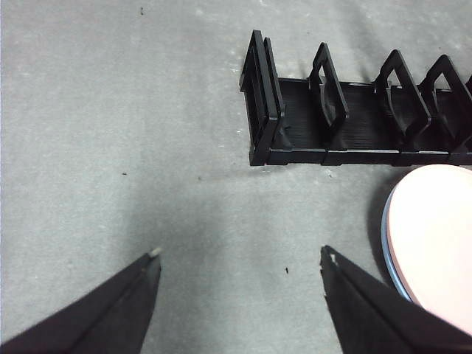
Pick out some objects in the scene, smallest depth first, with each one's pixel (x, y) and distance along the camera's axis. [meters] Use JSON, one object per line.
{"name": "blue round plate", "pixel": [398, 285], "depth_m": 0.306}
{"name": "pink round plate", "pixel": [429, 215], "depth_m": 0.367}
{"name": "black plastic dish rack", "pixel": [319, 118], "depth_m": 0.394}

